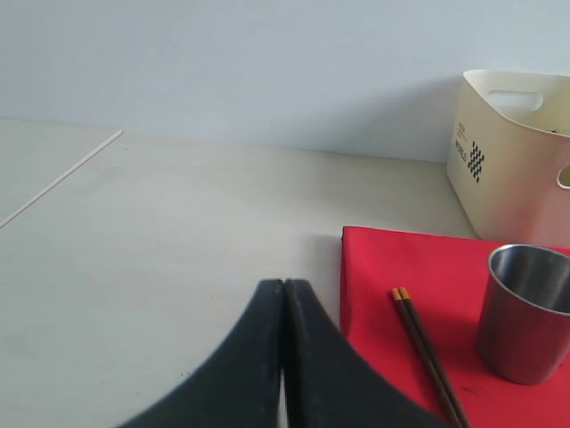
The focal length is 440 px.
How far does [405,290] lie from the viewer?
0.401 m

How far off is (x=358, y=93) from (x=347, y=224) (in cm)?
22.9

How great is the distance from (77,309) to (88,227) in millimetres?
129

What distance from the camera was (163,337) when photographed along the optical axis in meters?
0.364

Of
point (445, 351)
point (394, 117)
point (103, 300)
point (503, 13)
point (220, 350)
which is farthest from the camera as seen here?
point (394, 117)

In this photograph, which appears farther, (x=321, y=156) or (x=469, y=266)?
(x=321, y=156)

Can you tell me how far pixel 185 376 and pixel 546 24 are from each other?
0.597m

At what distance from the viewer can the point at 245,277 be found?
43.1 centimetres

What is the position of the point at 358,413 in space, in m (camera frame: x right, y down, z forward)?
(0.010, 0.030, 0.061)

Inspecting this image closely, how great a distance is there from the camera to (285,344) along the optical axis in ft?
0.325

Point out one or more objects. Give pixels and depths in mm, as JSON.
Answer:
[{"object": "tabletop", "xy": [159, 250], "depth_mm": 462}]

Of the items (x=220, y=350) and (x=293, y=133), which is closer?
(x=220, y=350)

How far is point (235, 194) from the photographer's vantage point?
0.571 meters

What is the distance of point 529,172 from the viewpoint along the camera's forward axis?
0.438m

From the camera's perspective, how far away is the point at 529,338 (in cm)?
29.8

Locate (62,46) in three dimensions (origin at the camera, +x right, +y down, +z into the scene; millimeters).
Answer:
(-340, -227, 684)

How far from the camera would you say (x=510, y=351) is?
31.3cm

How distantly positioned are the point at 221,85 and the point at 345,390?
64.7 centimetres
